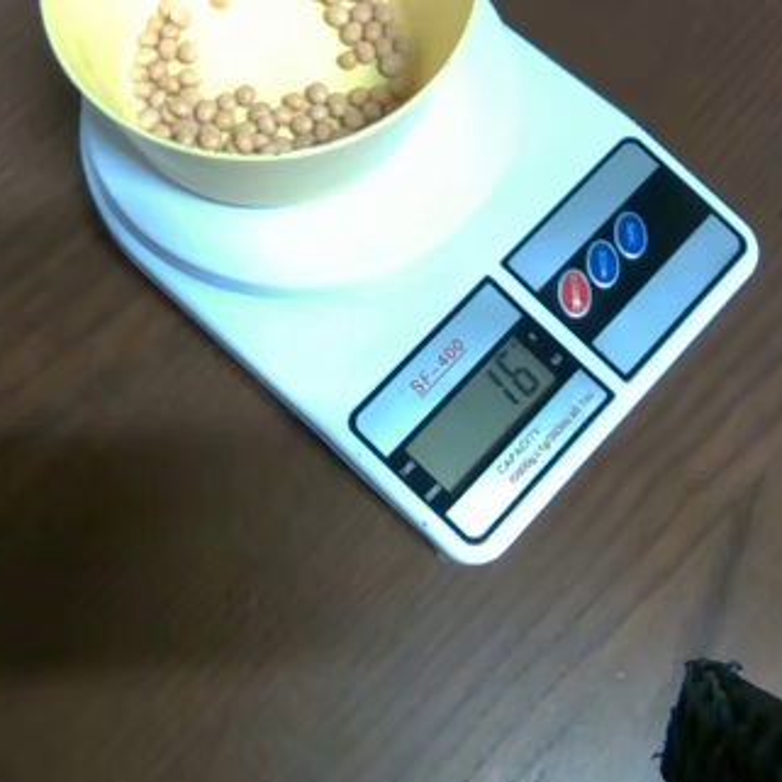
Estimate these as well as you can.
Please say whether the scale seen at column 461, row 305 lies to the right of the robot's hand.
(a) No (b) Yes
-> (b) Yes
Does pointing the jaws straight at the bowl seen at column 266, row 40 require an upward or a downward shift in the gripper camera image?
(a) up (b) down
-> (a) up
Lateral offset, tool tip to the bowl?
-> 0.011 metres left.
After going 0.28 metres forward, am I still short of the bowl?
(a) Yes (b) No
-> (b) No
